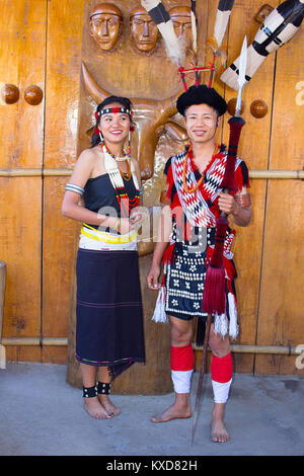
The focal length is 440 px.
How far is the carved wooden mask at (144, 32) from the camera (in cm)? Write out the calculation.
Edges: (138, 6), (149, 52)
Real size: about 24.5 cm
Size in the image = sqrt((149 - 138)^2 + (52 - 6)^2) = 47 px
Depth = focal length * real size / size in the image = 440 * 24.5 / 47 = 229.4 cm
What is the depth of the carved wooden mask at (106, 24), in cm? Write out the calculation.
Edges: (106, 2), (106, 51)
Real size: about 24.9 cm
Size in the image = 51 - 2 = 49 px
Depth = focal length * real size / size in the image = 440 * 24.9 / 49 = 223.6 cm
